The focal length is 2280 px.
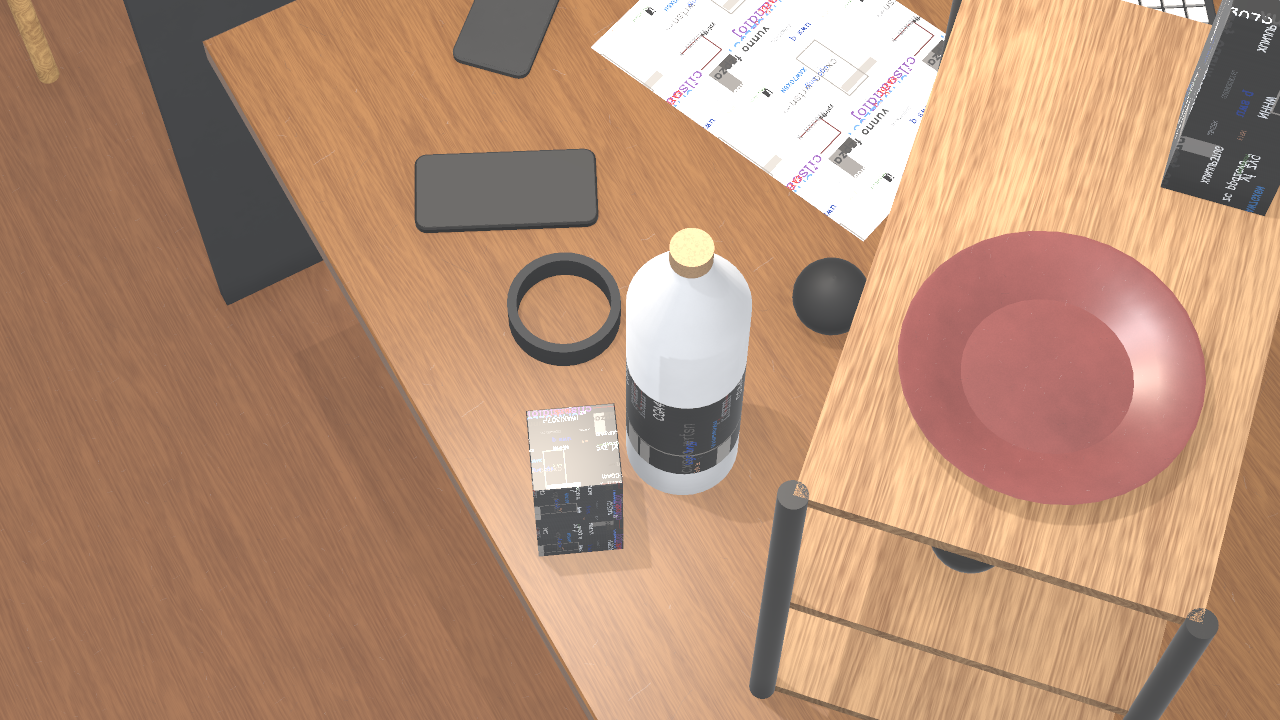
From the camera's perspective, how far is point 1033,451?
139.1 centimetres

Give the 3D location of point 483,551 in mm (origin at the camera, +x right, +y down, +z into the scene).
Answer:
(-186, 228, 2708)

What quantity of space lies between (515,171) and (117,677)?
1036 millimetres

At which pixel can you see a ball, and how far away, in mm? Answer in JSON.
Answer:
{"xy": [828, 295], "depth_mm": 1785}

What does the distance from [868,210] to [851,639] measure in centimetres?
38.1

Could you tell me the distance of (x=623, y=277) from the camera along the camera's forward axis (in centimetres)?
185.9

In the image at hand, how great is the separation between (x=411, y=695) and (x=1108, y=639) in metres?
1.26

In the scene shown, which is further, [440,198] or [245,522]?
[245,522]

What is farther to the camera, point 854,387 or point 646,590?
point 646,590

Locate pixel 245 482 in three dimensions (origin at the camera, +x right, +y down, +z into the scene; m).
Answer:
(-0.476, 0.148, 2.747)

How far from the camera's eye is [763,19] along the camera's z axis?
1975 mm

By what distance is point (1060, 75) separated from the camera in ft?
4.99

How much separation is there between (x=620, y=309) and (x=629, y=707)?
327 mm

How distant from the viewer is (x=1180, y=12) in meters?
1.96

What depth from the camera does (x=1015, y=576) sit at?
1544mm

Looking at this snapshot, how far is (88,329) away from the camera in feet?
9.32

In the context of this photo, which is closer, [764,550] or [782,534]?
[782,534]

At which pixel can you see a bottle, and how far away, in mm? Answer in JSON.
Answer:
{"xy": [685, 365], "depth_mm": 1572}

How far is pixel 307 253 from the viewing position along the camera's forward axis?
285.4 cm
